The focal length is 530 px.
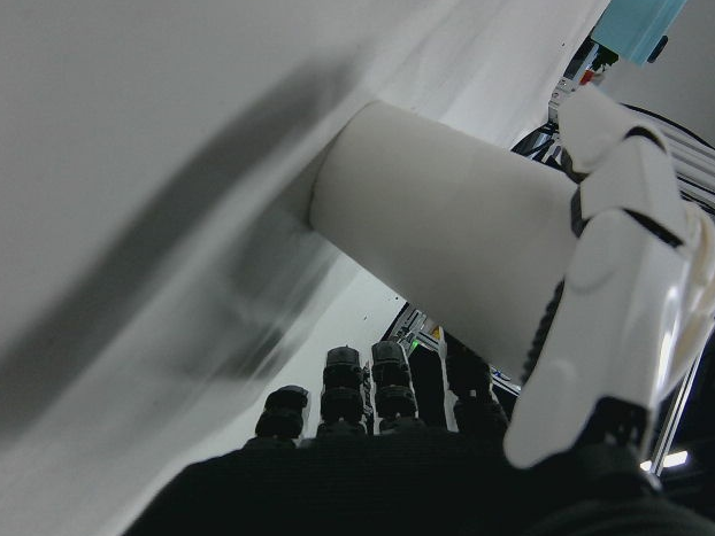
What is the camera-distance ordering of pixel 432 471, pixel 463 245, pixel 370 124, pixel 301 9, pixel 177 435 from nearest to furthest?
pixel 432 471, pixel 301 9, pixel 463 245, pixel 370 124, pixel 177 435

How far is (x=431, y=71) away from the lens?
23.0 cm

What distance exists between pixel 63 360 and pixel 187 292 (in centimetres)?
4.0

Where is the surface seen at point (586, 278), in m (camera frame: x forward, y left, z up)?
(0.087, -0.037, -0.002)

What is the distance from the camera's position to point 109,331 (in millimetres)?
126

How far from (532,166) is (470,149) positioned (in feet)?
0.063

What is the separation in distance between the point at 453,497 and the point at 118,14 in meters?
0.093

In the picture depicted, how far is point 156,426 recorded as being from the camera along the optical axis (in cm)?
18.7

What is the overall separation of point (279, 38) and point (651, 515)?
114 millimetres

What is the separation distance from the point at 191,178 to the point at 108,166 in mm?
26

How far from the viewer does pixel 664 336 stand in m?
0.080

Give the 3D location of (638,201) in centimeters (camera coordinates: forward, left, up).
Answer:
(9.0, -4.7, 1.1)

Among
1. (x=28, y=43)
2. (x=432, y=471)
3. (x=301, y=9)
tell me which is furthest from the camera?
(x=301, y=9)

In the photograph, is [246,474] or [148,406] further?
[148,406]

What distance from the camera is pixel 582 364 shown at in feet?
0.264

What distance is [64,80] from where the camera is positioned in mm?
79

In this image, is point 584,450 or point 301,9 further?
point 301,9

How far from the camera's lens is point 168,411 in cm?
18.7

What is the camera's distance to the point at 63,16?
0.240ft

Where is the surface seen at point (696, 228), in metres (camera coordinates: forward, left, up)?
(0.100, -0.063, 0.007)

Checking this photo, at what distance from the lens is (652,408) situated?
7.7 centimetres

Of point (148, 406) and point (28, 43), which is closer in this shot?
point (28, 43)

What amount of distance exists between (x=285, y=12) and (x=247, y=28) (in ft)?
0.042
